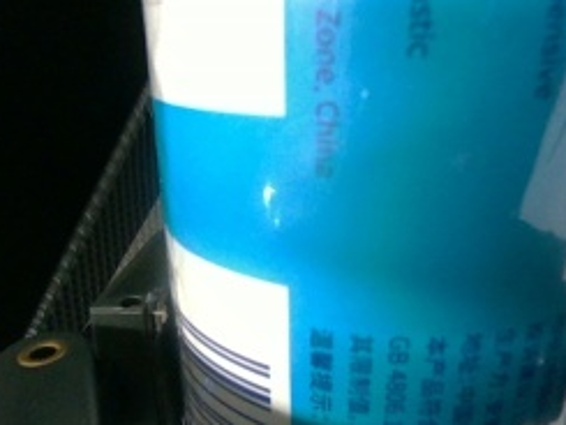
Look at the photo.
**Question:** What's the distance to the tube near (398, 243) from the camera position in m?
**Answer:** roughly 0.053 m

**Question:** The point at (331, 386) and the point at (306, 349): distance in m?
**Answer:** roughly 0.006 m

**Question:** Does the point at (331, 382) sit beyond the 0.032 m mark from the camera? (yes/no)
**Answer:** yes

**Question:** the depth at the point at (331, 386) in m?
**Answer:** roughly 0.059 m

**Question:** The point at (326, 17) and the point at (174, 386): which is further from the camera?
**Answer:** the point at (174, 386)

**Question:** Where along the depth axis is the point at (306, 349), counting from the camera in m?
**Answer:** roughly 0.059 m

